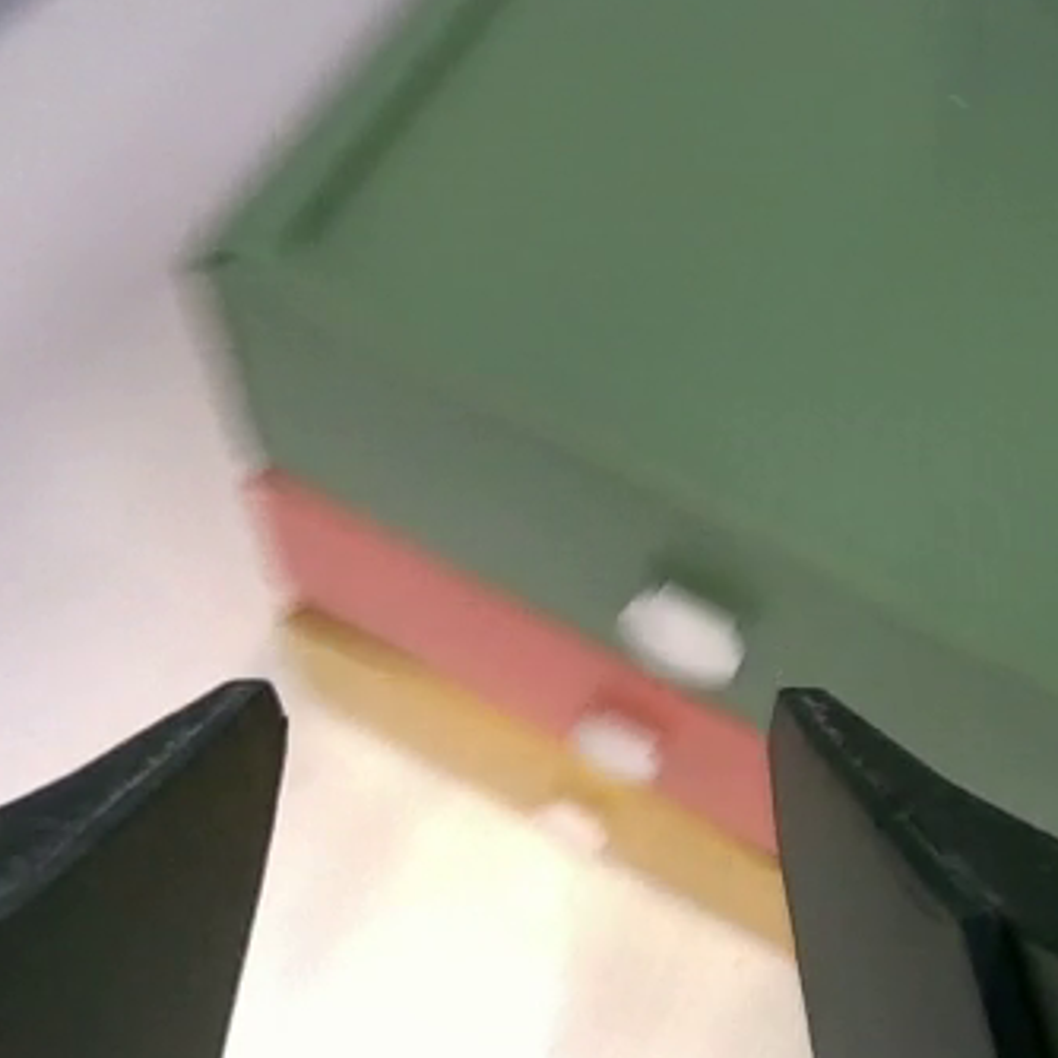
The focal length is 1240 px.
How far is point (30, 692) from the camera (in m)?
0.38
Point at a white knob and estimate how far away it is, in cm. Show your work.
Position in the image: (682, 631)
Edge pixels: (626, 610), (739, 661)
Size in the image = sqrt((739 - 626)^2 + (661 - 610)^2) = 124 px
Physical size: about 2.3 cm
Depth = focal length * physical size / size in the image = 1240 * 2.3 / 124 = 23.0 cm
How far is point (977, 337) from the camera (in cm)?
21.1
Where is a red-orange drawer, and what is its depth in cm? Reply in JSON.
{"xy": [350, 568], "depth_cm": 29.2}
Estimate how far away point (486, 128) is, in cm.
21.5
